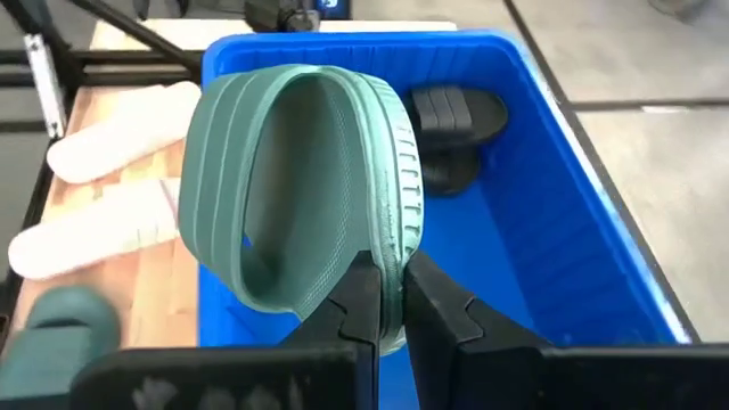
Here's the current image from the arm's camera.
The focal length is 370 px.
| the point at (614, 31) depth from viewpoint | 2484 millimeters. |
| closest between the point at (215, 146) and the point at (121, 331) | The point at (215, 146). |
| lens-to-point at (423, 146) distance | 549 millimeters. |
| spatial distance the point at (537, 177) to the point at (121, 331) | 587 millimeters. |
